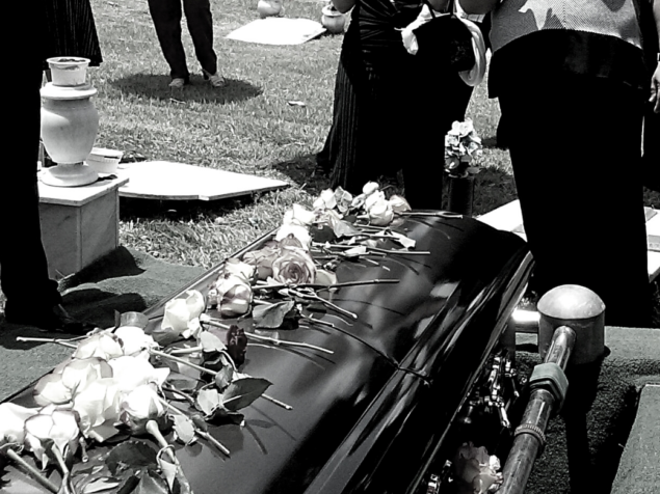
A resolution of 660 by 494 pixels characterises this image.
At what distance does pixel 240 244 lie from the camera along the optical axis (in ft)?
16.0

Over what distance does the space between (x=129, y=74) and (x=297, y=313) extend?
24.4 feet

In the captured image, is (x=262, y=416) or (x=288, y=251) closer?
(x=262, y=416)

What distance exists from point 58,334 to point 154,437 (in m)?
2.50

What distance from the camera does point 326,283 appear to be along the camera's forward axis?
6.08ft

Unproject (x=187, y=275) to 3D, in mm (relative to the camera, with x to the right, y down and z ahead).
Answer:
(-608, 122, 4475)

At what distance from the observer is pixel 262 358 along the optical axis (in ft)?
5.07

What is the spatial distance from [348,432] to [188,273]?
313cm

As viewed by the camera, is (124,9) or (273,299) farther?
(124,9)

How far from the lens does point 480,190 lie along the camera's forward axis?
5.91m

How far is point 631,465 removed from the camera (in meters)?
2.32

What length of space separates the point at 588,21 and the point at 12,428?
232cm

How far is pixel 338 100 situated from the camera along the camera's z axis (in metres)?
4.26

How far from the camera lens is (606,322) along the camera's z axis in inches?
140

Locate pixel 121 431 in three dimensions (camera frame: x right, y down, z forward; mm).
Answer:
(-256, 226, 1278)

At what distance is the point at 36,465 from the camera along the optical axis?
47.9 inches

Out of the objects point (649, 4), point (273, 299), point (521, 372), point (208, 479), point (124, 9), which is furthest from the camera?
point (124, 9)

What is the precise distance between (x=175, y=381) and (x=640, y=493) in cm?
120

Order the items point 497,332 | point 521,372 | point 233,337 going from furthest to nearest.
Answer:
point 521,372
point 497,332
point 233,337

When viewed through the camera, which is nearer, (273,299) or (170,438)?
(170,438)

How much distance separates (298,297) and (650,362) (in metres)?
1.32

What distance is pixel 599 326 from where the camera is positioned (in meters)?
2.41

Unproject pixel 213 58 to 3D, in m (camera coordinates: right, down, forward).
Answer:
(-0.94, -1.53, 8.53)
